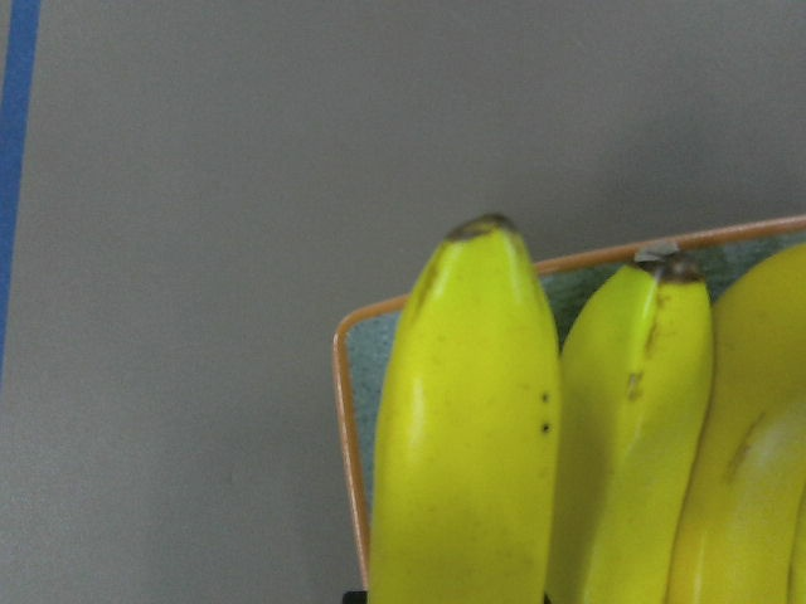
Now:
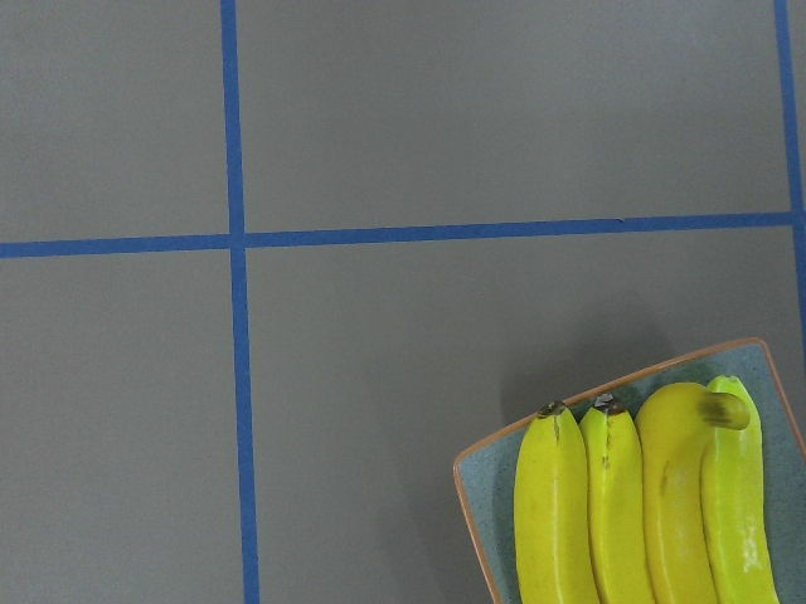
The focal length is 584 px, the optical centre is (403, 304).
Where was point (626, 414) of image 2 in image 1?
[701, 289]
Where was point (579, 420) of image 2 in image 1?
[589, 294]
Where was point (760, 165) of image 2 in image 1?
out of view
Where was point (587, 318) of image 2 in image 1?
[641, 140]
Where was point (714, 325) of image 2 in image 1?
out of view
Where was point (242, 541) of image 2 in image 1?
out of view
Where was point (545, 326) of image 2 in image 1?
[562, 138]
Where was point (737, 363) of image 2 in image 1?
out of view
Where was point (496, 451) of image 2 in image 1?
hidden
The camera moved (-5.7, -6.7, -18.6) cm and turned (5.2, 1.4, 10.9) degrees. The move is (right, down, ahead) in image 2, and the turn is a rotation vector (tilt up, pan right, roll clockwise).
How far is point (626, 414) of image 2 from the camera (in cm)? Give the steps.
Same point in image 1: (701, 289)
Lens distortion: small
With the camera's turn undone = (701, 289) rotated by (-5.2, -1.4, -10.9) degrees = (680, 288)
Shift in y = 288 - 414 = -126 px
Pixels from centre = 288 - 304 = -16 px
Depth = (focal length * move down - pixels from centre * move ahead) / shift = (584 * (-6.7) - (-16) * (-18.6)) / (-126) = (-3912.8 - 297.6) / (-126) = -4210.4 / (-126) = 33.4 cm
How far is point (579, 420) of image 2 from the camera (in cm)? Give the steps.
Same point in image 1: (589, 294)
Lens distortion: small
With the camera's turn undone = (589, 294) rotated by (-5.2, -1.4, -10.9) degrees = (573, 313)
Shift in y = 313 - 420 = -107 px
Pixels from centre = 313 - 304 = 9 px
Depth = (focal length * move down - pixels from centre * move ahead) / shift = (584 * (-6.7) - 9 * (-18.6)) / (-107) = (-3912.8 - (-167.4)) / (-107) = -3745.4 / (-107) = 35.0 cm
